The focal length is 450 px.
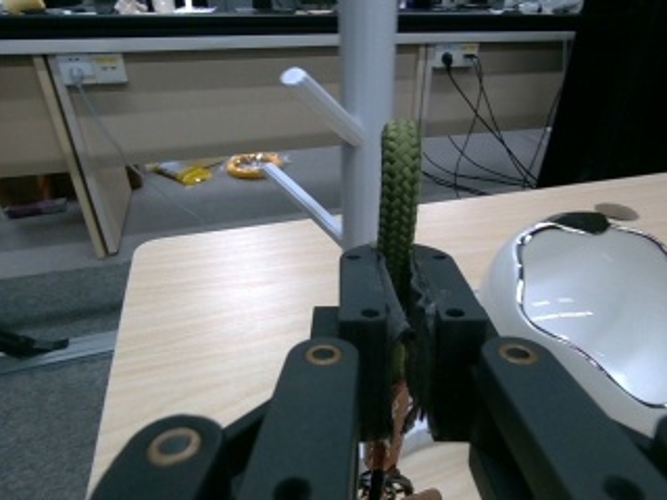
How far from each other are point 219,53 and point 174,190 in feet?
2.931

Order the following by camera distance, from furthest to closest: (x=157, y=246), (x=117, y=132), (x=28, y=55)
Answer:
1. (x=117, y=132)
2. (x=28, y=55)
3. (x=157, y=246)

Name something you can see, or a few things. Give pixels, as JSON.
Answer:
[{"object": "green braided cord", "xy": [397, 198]}]

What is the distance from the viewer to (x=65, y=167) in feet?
4.815

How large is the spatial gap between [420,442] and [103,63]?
4.721ft

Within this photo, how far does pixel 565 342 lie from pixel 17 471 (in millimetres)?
1113

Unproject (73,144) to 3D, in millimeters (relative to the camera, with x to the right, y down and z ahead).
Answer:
(-797, -324, 1427)

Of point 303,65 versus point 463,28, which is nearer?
point 463,28

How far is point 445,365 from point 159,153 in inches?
63.64

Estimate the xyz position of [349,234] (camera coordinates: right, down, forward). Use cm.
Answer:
(0.7, -0.7, 19.2)

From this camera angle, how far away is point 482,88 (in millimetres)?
1697

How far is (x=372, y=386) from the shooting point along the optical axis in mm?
80

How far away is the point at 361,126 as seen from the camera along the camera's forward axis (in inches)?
6.52

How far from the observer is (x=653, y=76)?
1209mm

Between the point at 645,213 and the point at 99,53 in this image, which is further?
the point at 99,53

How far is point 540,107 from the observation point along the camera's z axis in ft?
5.930

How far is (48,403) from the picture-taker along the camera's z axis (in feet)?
3.547

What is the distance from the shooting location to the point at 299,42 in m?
1.331
